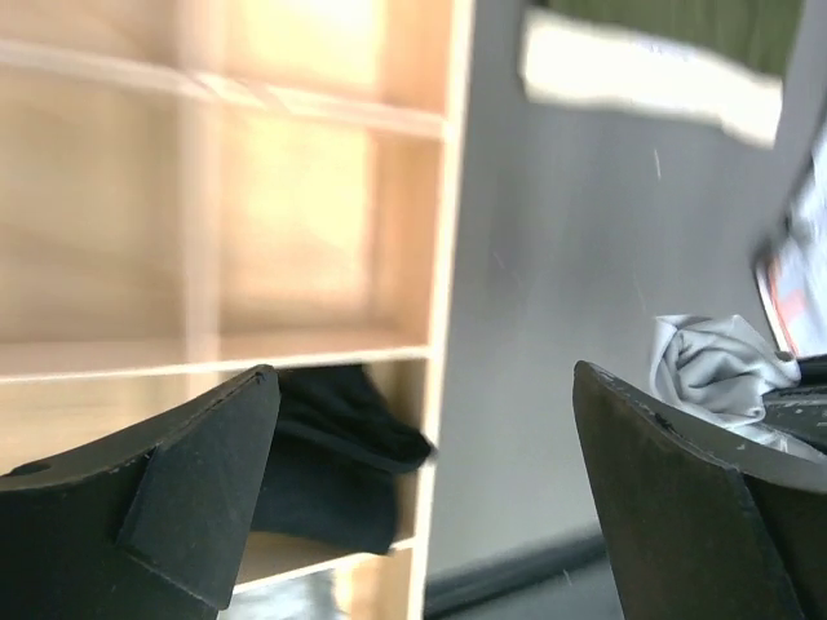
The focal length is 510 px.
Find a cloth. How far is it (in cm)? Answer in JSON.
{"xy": [713, 367], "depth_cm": 21.3}
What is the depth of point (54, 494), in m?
0.061
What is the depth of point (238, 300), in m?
0.252
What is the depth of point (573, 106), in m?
0.327
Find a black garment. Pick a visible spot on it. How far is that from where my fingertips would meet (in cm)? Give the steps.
Where the fingertips would meet: at (423, 376), depth ≈ 14.9 cm
Black garment: at (340, 448), depth ≈ 24.6 cm
Forward = object depth - fingertip depth = 24.6 - 14.9 = 9.7 cm
Right of the fingertips ≈ -4.0 cm
Down from the fingertips ≈ 4.8 cm
Distance = √(forward² + right² + down²) = √(9.7² + (-4.0)² + 4.8²) = 11.5 cm
